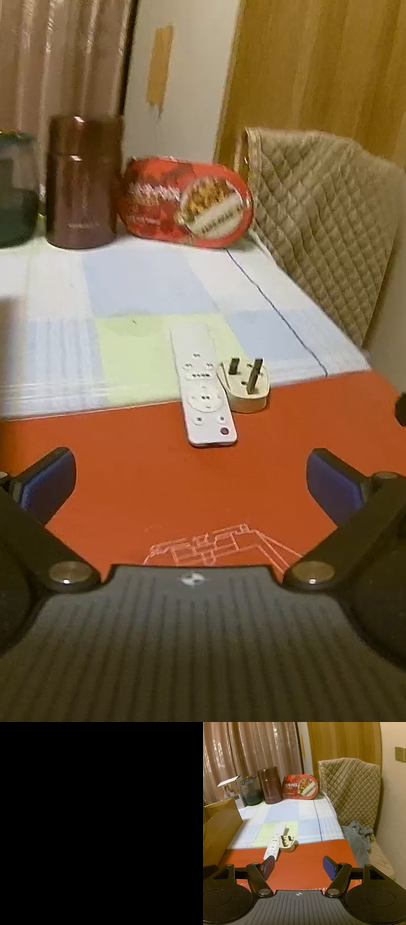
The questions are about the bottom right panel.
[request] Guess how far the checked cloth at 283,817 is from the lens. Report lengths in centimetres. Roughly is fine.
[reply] 48 cm
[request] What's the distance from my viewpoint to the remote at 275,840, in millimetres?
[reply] 345 mm
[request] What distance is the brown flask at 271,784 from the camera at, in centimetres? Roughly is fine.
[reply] 56 cm
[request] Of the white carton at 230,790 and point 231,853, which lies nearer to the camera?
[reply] Point 231,853
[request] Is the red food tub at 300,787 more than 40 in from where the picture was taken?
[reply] No
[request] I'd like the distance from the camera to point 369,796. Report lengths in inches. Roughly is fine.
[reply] 26 in
